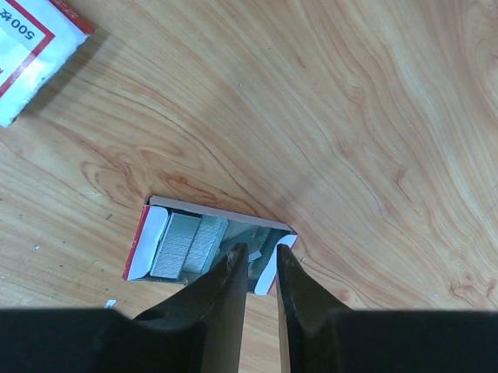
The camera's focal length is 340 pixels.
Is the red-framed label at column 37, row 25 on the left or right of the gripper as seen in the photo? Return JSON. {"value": "left"}
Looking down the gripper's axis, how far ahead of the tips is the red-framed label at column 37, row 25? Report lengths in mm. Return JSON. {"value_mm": 15}
